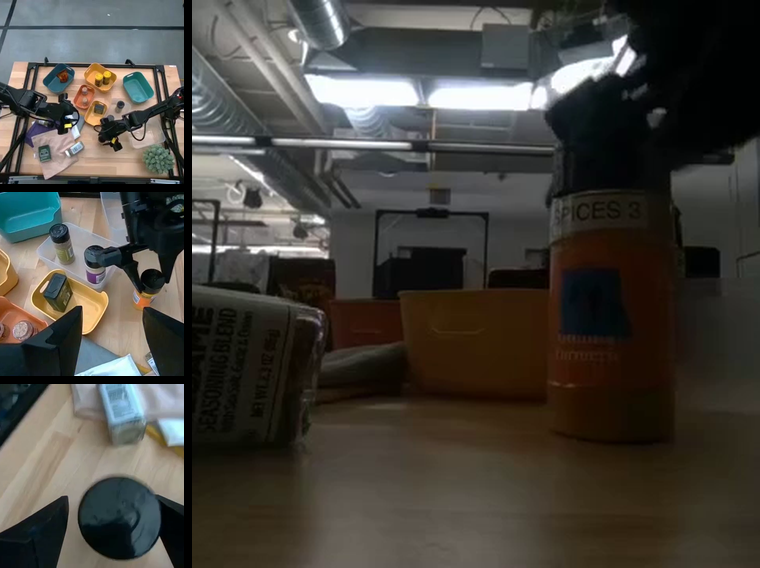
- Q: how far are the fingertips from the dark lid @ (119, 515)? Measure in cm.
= 2.5
